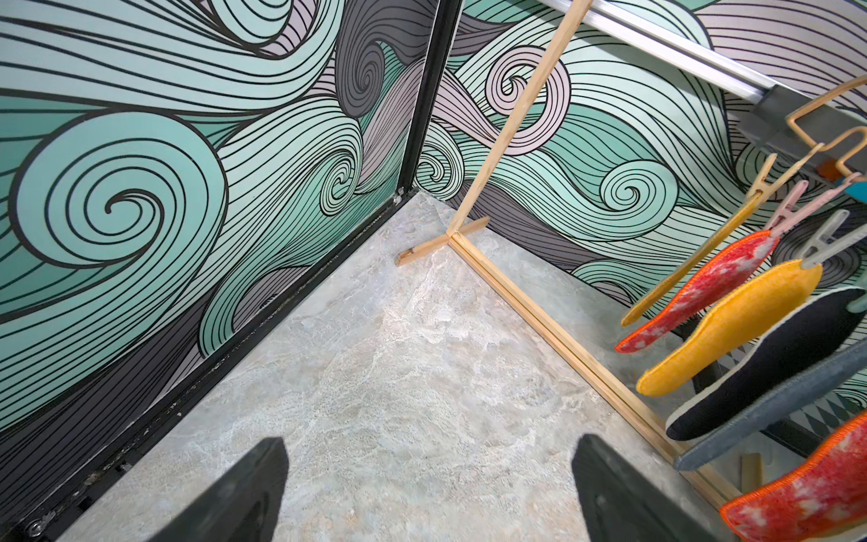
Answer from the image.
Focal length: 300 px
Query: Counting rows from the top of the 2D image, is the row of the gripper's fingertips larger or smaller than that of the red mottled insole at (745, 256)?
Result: larger
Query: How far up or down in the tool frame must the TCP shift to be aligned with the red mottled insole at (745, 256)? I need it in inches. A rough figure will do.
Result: 2 down
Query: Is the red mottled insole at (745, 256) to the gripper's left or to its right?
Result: right
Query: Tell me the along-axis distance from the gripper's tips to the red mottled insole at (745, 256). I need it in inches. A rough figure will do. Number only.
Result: 10
